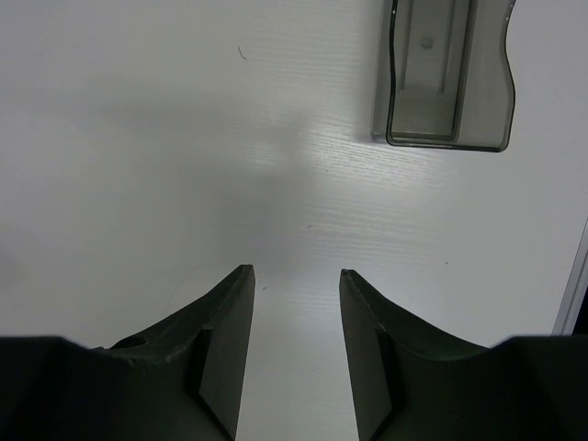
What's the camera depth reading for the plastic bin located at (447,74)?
Looks like 278 mm.

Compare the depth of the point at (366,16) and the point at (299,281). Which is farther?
The point at (299,281) lies farther out.

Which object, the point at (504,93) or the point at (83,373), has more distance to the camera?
Farther: the point at (504,93)

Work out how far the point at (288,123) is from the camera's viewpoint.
Depth: 285 mm.

